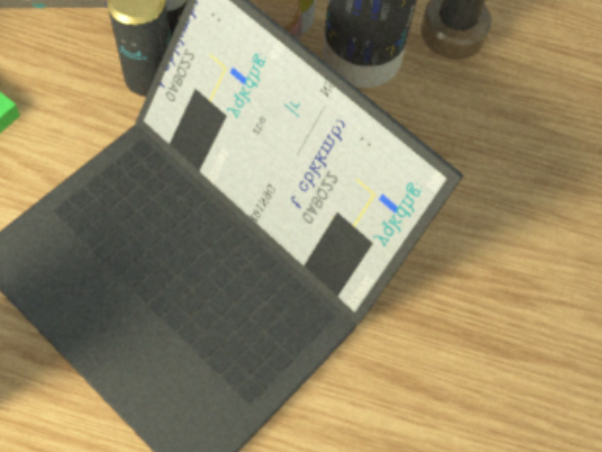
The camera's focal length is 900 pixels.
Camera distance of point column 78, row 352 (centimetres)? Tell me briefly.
Depth: 81.4cm.
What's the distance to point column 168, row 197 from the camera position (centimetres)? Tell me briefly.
Somewhere near 87.7cm.
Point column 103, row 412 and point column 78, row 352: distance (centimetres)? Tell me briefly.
Estimated: 5.6cm.
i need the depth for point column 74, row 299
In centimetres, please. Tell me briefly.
83.3cm or so.
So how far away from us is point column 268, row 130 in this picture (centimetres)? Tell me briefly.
Somewhere near 82.0cm.
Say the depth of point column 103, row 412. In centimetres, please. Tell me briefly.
Roughly 80.6cm.
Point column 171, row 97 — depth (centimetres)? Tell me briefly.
About 87.3cm.
